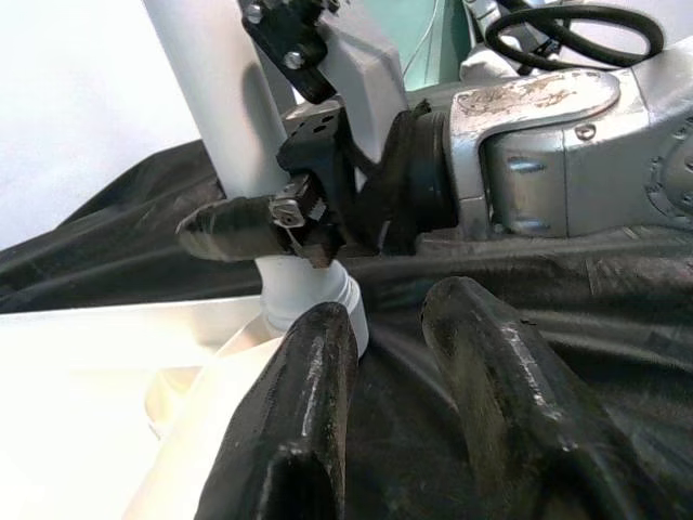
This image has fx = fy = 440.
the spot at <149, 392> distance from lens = 9.8 in.
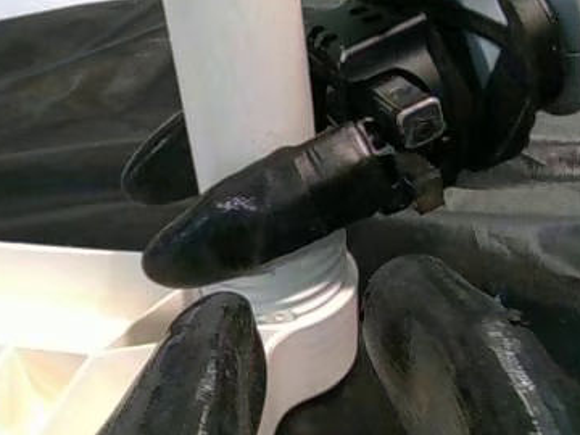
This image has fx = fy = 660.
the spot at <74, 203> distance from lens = 13.6 in.
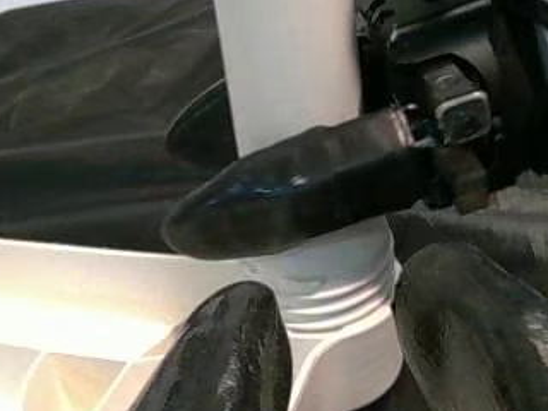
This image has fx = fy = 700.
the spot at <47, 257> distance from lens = 9.8 in.
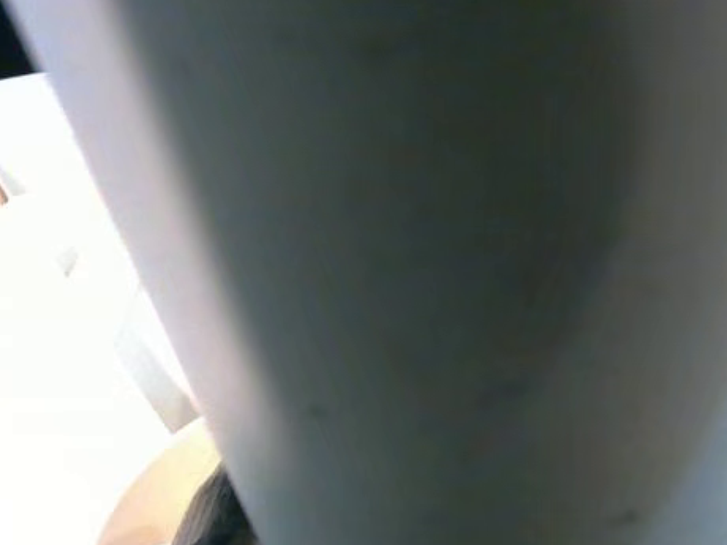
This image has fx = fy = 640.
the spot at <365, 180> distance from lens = 1.7 in.
